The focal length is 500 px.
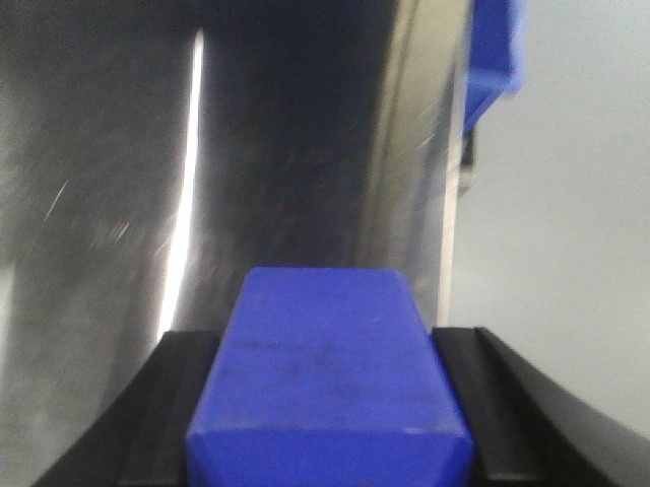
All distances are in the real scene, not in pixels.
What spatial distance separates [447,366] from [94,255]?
215 millimetres

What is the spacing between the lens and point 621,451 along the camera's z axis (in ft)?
0.265

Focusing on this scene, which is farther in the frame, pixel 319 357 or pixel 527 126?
pixel 527 126

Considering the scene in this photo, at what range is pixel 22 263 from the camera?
26.4 centimetres

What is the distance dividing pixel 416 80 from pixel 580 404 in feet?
0.795

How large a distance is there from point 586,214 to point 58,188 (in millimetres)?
1198

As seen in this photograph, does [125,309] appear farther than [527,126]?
No

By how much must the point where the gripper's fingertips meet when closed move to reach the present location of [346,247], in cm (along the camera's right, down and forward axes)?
(1.1, -2.0, 14.8)

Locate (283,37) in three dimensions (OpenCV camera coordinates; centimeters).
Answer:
(-2.7, -12.5, 33.0)

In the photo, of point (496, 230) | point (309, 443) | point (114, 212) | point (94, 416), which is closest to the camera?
point (309, 443)

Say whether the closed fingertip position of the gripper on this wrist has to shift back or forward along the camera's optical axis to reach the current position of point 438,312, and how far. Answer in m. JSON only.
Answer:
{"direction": "forward", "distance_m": 0.142}

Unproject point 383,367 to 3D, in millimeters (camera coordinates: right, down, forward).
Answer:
(11, 25, 92)

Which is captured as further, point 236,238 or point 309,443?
point 236,238

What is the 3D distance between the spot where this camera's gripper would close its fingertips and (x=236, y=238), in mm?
159

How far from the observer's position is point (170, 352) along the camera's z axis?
0.333 feet

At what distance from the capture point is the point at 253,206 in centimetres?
28.3

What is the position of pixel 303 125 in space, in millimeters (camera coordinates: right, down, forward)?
(-14, -63, 309)

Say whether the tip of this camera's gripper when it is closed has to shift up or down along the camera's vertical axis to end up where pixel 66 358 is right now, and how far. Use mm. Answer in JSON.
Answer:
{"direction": "down", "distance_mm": 33}

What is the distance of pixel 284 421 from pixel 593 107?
4.755 ft

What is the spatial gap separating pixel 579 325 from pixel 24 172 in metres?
1.136

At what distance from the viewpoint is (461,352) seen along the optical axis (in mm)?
118

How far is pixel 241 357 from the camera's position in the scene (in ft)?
0.311

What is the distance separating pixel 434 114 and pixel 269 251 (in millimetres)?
126

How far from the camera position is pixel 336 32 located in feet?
1.059

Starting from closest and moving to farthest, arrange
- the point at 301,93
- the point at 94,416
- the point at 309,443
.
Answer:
1. the point at 309,443
2. the point at 94,416
3. the point at 301,93

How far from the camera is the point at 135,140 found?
0.293m

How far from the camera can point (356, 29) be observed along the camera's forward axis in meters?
0.321
